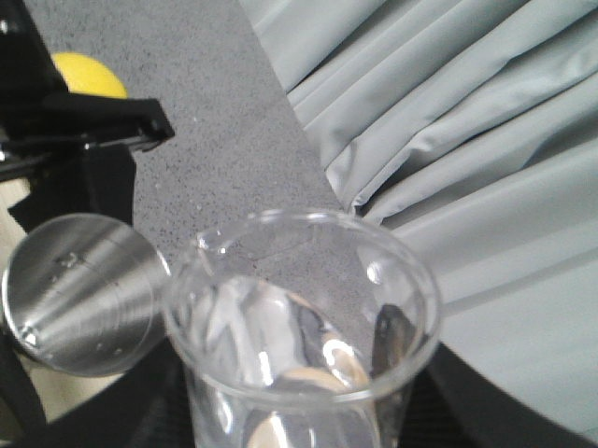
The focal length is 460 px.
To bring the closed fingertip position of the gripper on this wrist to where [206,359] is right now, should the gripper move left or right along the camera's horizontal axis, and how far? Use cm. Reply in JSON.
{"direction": "left", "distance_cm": 1.9}

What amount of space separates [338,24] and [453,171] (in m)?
0.234

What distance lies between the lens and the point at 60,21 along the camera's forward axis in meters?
0.376

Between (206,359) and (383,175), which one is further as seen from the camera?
(383,175)

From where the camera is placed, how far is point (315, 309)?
10.7 centimetres

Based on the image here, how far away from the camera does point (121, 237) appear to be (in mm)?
134

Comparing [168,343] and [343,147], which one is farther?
[343,147]

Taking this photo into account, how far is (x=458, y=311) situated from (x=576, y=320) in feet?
0.407

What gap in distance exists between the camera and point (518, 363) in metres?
0.514

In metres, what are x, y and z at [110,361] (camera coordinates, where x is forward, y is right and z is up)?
(0.130, -0.054, -0.042)

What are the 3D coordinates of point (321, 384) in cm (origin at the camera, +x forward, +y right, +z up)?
(10.3, 0.4, -3.8)

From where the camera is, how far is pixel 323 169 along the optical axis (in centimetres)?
60.6

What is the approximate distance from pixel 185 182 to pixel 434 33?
30.8 centimetres

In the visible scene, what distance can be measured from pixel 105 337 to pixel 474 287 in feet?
1.596

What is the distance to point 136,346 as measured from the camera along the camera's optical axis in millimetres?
132

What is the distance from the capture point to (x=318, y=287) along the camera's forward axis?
0.354 feet

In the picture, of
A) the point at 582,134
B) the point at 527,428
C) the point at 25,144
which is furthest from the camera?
the point at 582,134

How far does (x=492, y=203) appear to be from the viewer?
1.602 ft

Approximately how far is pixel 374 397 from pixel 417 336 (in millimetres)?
17

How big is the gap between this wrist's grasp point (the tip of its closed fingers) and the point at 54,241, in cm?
7.3

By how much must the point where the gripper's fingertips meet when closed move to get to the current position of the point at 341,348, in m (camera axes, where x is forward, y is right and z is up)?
(-0.010, 0.008, 0.000)

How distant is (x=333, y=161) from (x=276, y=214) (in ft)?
1.682

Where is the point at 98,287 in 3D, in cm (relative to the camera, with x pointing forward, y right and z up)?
(13.6, -6.0, -2.2)

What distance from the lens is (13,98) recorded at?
116 millimetres

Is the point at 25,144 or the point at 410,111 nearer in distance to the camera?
the point at 25,144

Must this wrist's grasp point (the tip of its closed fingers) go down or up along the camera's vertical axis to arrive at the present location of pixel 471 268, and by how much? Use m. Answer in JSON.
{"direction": "down", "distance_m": 0.032}

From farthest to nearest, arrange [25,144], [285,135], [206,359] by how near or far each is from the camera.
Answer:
[285,135], [25,144], [206,359]
